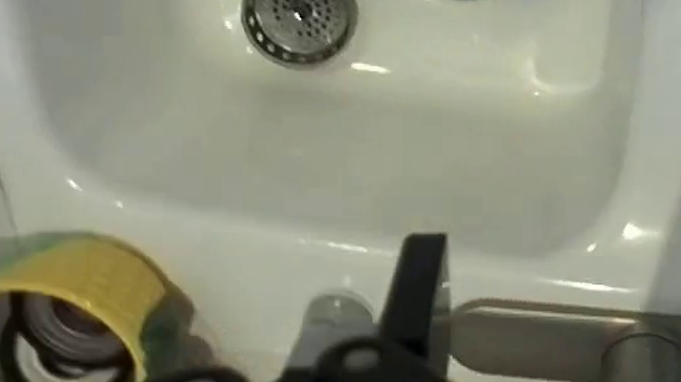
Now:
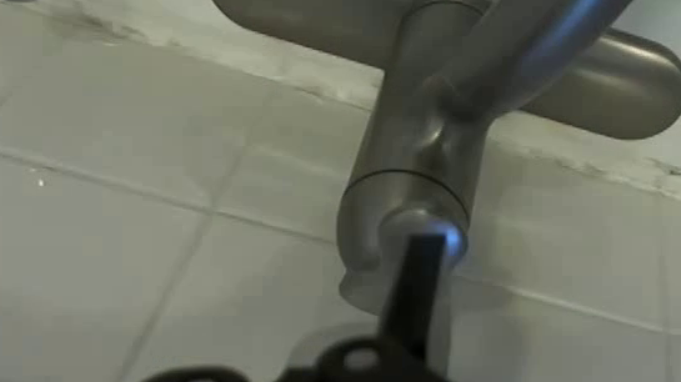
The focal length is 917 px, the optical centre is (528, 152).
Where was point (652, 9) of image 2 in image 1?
out of view
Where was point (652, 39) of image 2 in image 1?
out of view
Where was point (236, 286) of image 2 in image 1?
out of view
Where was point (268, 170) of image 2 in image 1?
out of view
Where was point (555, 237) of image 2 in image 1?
out of view
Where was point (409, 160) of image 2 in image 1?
out of view
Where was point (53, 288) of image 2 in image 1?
out of view
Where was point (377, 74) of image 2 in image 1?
out of view
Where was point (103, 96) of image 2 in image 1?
out of view
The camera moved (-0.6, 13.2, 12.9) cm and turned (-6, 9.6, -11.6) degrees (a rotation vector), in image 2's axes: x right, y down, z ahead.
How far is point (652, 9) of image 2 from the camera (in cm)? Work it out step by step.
Same point in image 1: out of view, so can't triangulate
Depth ≈ 47.5 cm
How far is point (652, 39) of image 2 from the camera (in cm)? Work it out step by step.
Same point in image 1: out of view, so can't triangulate
Depth ≈ 48.6 cm
